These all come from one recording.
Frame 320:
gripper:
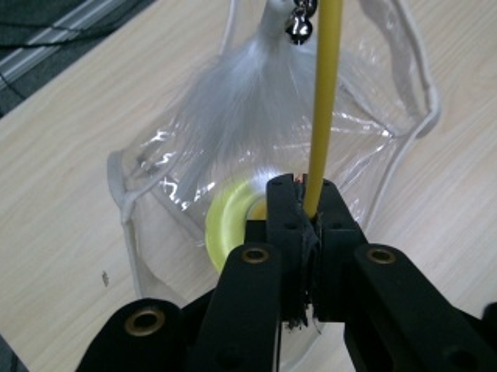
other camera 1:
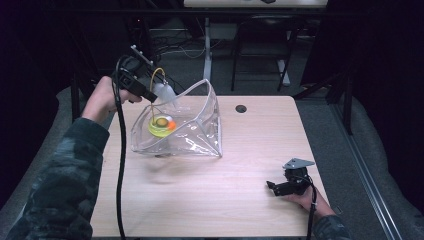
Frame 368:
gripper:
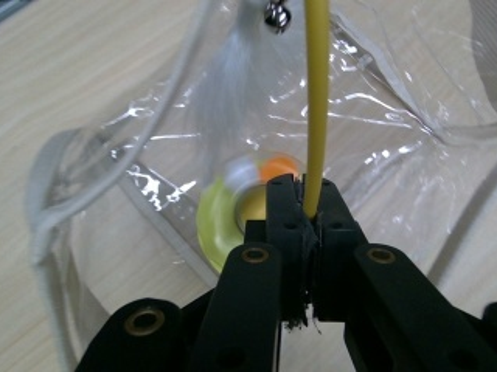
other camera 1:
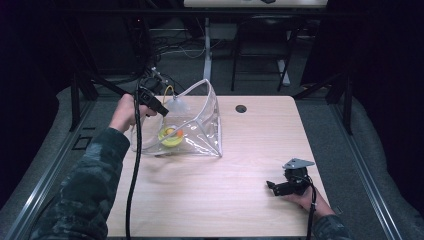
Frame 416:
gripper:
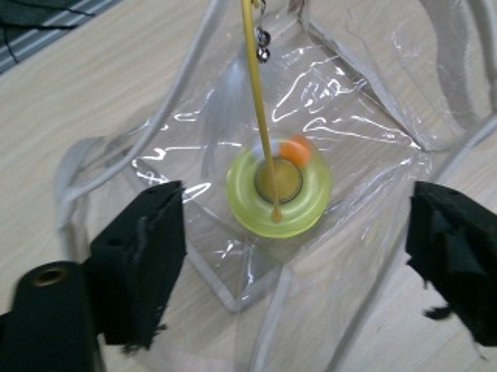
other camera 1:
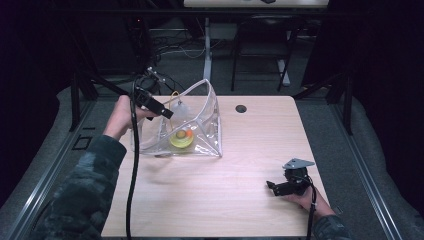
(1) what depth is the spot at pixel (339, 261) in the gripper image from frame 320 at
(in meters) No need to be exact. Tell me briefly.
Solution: It's 0.08 metres away.
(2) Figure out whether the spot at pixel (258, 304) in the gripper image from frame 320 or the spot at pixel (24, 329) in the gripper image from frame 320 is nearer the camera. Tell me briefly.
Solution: It's the spot at pixel (258, 304) in the gripper image from frame 320.
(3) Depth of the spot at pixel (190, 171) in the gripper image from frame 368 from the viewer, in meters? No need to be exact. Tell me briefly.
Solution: Approximately 0.30 metres.
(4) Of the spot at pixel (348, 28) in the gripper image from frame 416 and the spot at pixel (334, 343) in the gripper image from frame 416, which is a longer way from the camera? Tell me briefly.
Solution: The spot at pixel (348, 28) in the gripper image from frame 416 is further away.
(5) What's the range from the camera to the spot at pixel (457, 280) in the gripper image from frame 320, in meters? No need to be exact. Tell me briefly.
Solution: 0.35 metres.
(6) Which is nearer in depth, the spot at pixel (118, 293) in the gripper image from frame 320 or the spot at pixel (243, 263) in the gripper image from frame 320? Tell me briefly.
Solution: Pretty sure it's the spot at pixel (243, 263) in the gripper image from frame 320.
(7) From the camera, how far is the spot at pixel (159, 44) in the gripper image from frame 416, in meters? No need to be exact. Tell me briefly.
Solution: It's roughly 0.36 metres from the lens.
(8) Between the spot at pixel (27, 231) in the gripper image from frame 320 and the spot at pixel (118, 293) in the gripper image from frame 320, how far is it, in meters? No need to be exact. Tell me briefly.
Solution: The distance is about 0.12 metres.
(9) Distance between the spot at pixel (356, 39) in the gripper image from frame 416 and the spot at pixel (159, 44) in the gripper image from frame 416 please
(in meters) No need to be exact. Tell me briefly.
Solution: Estimated: 0.21 metres.
